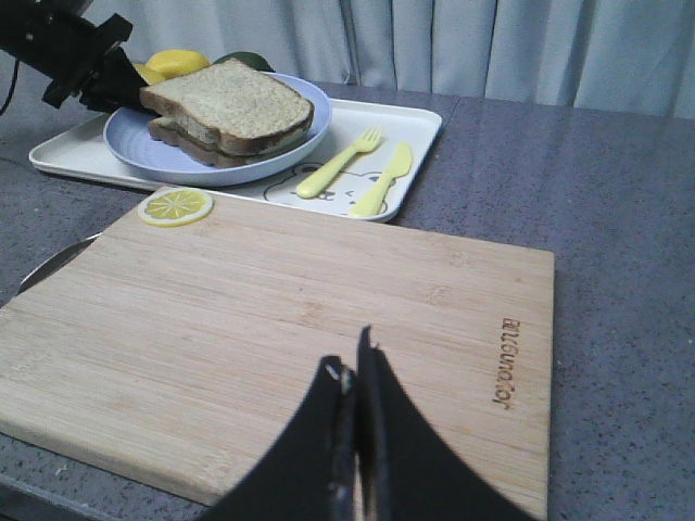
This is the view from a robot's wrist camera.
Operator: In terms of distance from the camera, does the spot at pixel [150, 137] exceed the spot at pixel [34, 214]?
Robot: yep
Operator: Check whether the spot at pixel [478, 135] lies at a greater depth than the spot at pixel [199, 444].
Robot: yep
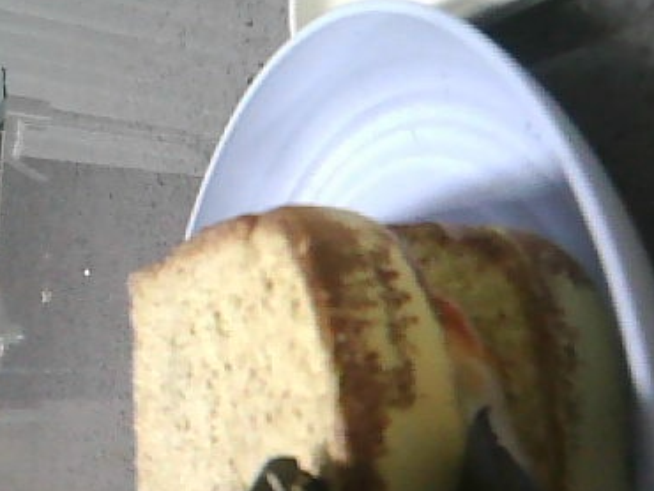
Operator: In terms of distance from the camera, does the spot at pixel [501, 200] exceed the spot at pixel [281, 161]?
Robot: nope
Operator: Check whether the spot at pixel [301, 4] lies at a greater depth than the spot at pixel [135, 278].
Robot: yep
